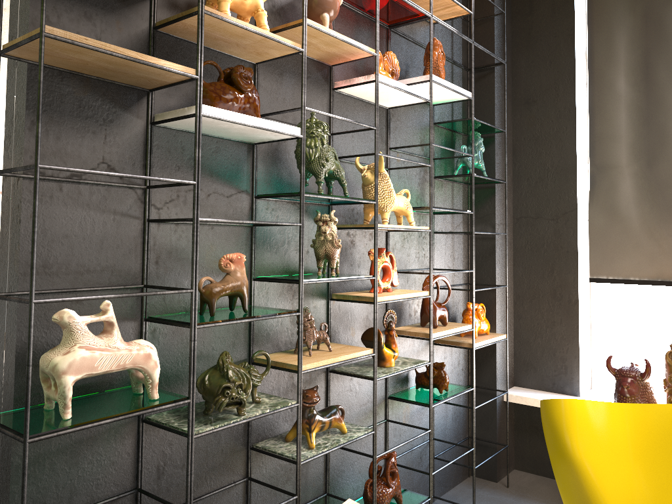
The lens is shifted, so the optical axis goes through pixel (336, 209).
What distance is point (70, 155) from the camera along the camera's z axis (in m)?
1.79

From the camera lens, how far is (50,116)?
5.72ft

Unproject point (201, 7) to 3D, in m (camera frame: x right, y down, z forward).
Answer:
(-0.43, -0.65, 1.86)

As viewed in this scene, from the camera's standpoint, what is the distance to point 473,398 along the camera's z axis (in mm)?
3319

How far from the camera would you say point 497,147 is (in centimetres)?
390

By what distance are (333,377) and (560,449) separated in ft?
3.37

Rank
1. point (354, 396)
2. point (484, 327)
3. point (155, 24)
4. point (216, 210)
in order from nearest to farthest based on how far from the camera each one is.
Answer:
point (155, 24) < point (216, 210) < point (354, 396) < point (484, 327)

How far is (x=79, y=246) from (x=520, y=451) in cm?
336

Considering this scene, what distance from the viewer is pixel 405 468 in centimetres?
324

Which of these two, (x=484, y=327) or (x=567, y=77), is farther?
(x=567, y=77)

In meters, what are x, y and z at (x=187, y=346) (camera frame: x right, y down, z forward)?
(-0.54, 0.49, 2.11)

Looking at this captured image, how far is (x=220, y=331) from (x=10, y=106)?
1063 millimetres

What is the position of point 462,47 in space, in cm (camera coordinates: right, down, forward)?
(86, -110, 395)

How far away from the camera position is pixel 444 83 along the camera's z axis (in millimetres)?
3163

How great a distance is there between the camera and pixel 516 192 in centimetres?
408

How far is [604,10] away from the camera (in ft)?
12.4

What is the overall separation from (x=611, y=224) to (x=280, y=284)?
232cm

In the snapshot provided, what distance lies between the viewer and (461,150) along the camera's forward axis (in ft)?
11.7

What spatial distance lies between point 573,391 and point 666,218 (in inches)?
49.1

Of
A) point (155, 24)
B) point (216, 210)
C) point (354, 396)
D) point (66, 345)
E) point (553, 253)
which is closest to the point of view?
point (66, 345)

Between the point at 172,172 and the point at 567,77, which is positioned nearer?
the point at 172,172

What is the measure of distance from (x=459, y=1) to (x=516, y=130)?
3.18ft
